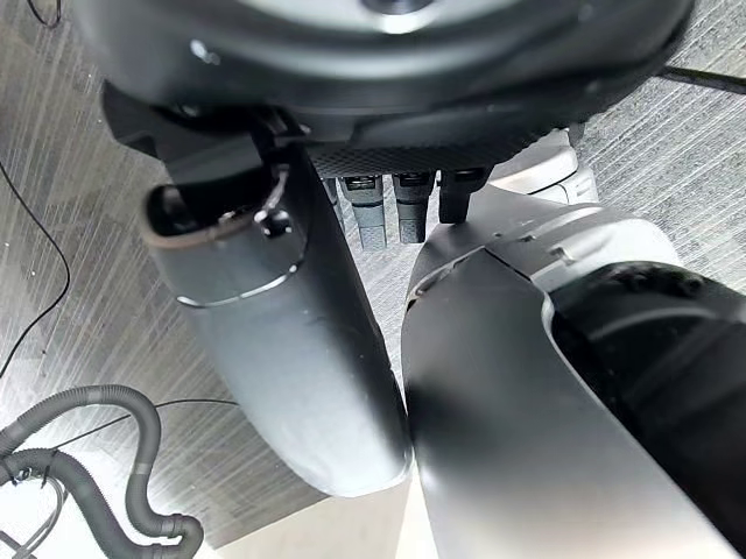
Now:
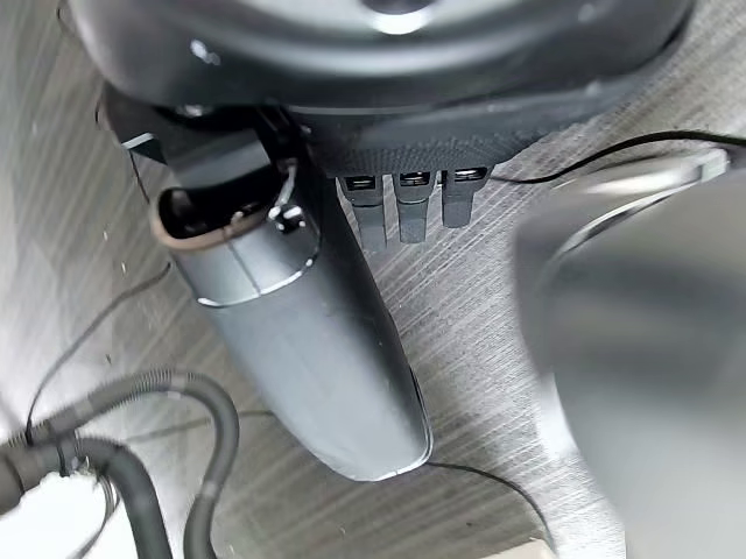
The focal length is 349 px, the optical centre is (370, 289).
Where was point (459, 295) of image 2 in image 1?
hidden
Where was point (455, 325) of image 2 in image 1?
hidden
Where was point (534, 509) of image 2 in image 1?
hidden
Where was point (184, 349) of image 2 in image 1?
[111, 343]
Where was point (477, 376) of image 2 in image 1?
hidden
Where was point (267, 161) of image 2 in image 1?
on the gripper
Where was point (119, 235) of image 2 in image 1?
[20, 244]
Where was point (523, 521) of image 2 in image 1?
hidden
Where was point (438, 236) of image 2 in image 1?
hidden
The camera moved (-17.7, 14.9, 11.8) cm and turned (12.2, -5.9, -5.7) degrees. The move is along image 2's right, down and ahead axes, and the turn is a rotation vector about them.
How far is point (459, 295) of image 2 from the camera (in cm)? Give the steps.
Match in image 1: hidden, so can't triangulate
Depth ≈ 62.4 cm
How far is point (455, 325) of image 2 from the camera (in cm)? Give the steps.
Match in image 1: hidden, so can't triangulate
Depth ≈ 63.6 cm
